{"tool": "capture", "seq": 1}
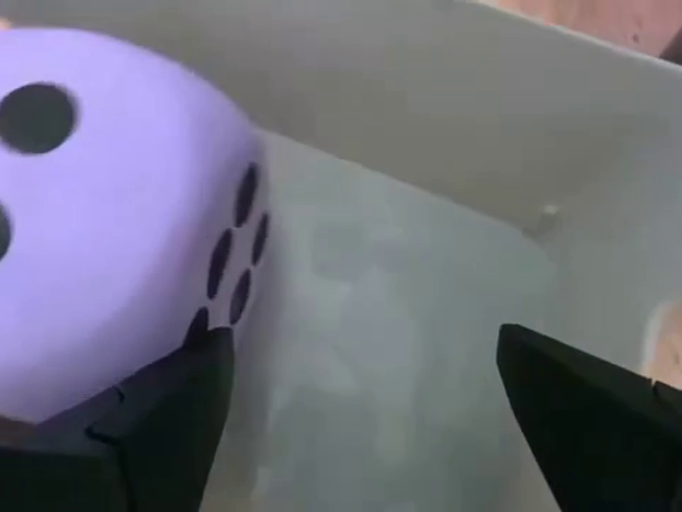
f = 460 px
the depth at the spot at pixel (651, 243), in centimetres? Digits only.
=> 13.8
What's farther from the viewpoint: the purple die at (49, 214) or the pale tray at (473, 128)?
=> pale tray
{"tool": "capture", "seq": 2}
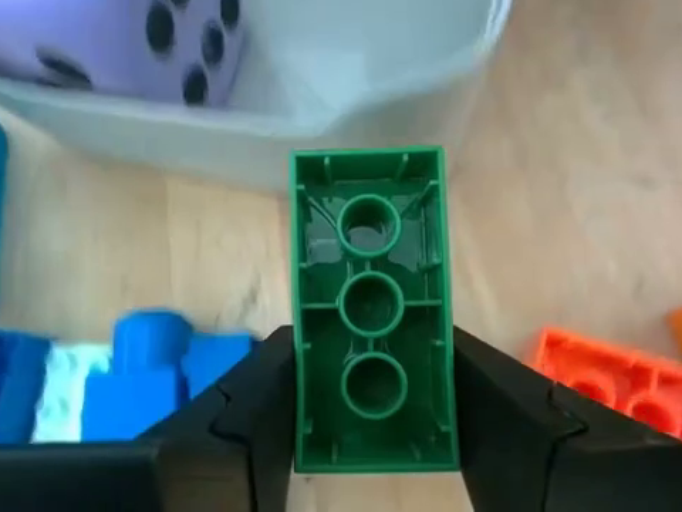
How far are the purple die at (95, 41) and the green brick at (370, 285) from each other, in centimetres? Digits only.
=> 11.2
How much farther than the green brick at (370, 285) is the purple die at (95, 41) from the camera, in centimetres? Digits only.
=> 3.9
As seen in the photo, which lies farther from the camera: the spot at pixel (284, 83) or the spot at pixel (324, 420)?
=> spot at pixel (284, 83)
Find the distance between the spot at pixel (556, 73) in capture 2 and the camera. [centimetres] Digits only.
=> 18.4
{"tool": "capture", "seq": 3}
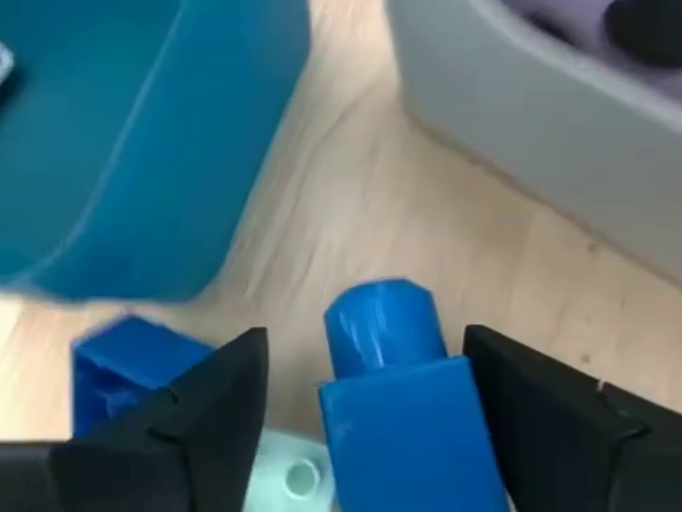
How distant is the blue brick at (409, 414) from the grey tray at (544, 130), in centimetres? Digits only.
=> 6.5
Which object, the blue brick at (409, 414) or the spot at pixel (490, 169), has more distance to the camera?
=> spot at pixel (490, 169)
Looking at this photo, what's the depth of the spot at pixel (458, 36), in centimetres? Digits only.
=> 9.1
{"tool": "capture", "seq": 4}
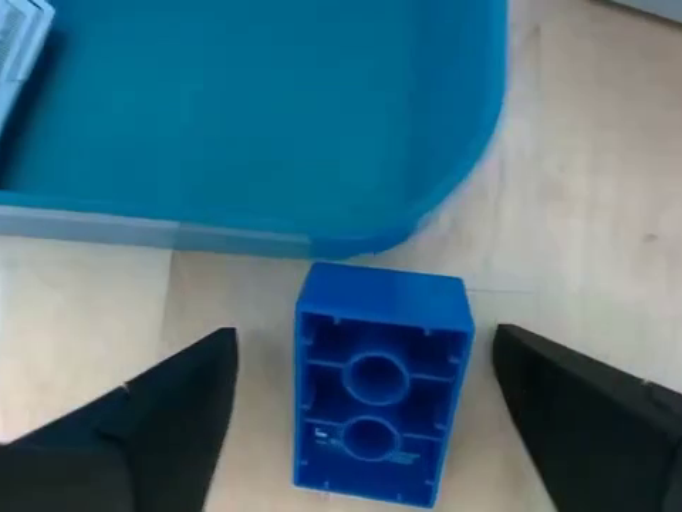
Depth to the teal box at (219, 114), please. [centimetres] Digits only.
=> 12.6
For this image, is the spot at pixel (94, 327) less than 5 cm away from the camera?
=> No
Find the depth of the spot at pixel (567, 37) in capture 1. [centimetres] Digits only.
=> 11.8
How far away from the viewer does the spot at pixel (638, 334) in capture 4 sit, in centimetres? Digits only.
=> 11.0
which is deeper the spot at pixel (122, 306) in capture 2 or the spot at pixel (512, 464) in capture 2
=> spot at pixel (122, 306) in capture 2
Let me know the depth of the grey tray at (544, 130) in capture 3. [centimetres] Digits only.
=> 9.8
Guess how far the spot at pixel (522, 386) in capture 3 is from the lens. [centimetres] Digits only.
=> 8.1
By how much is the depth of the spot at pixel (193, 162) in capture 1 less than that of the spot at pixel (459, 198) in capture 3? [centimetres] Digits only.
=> 5.0
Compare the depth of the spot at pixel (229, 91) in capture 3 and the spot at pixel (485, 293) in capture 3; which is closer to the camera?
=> spot at pixel (229, 91) in capture 3
